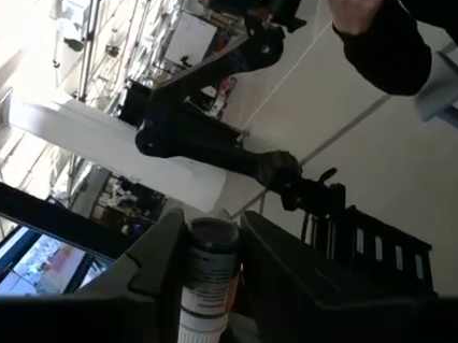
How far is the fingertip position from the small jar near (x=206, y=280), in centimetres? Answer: about 1.9 centimetres
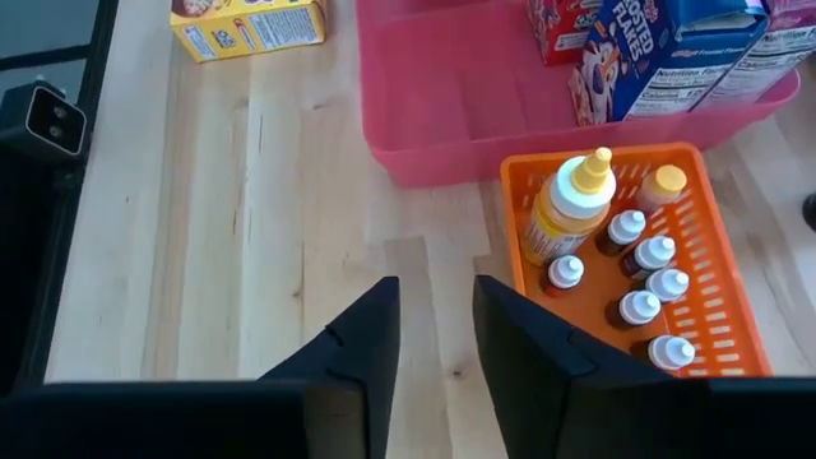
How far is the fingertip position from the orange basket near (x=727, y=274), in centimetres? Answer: about 18.6 centimetres
